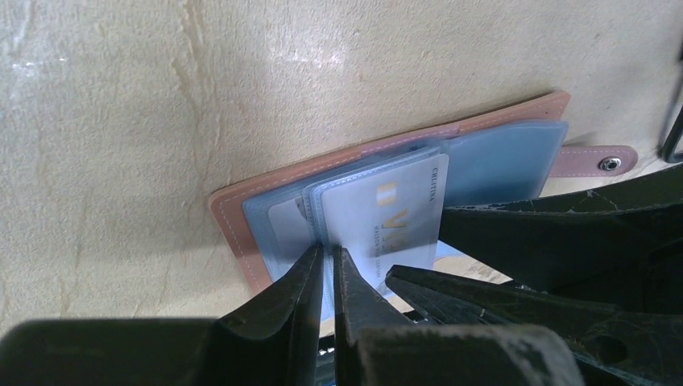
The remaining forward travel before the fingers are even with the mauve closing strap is 58 mm.
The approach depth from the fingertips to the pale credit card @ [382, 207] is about 12 mm.
